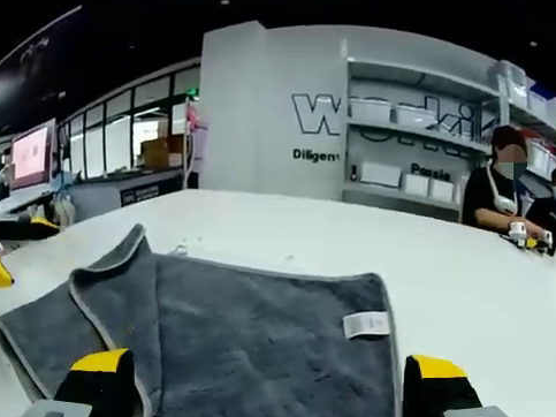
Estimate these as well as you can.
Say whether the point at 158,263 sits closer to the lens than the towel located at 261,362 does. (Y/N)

N

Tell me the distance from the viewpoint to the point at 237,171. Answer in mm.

2773 mm

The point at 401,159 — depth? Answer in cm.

232.4 cm

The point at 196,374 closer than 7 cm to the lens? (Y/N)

N

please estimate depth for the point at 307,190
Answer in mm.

2706 mm

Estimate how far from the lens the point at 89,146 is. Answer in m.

4.359 m

